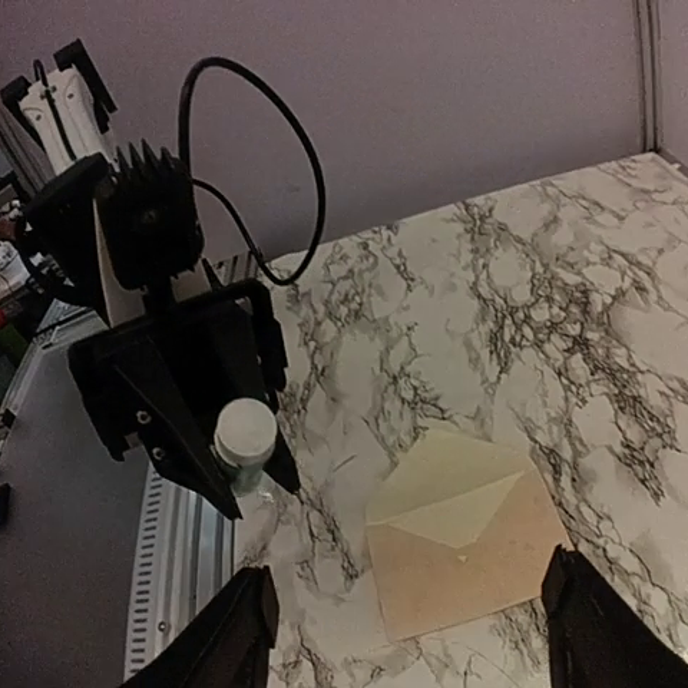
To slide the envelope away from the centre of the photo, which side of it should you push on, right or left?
left

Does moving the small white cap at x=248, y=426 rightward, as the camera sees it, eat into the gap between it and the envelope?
yes

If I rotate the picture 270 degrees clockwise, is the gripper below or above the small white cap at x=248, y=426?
above

